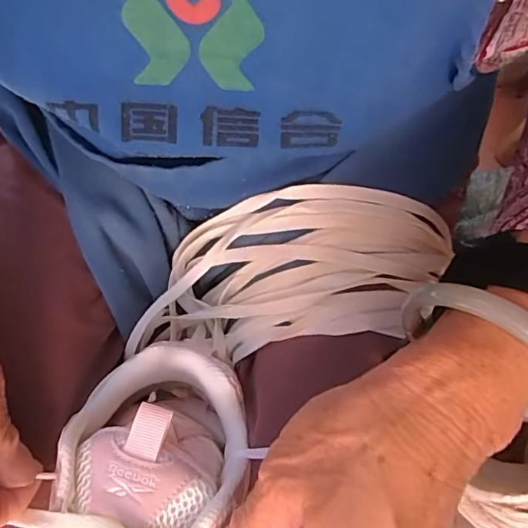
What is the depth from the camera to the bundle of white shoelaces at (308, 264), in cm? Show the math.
Opposite edges: (142, 315), (447, 265)
True span parallel to the image plane ≈ 18.7 cm
Span in pixels = sqrt((447 - 142)^2 + (315 - 265)^2) = 309 px
Focal length ≈ 500 px
Depth = focal length * true span / span in pixels = 500 * 18.7 / 309 = 30.3 cm
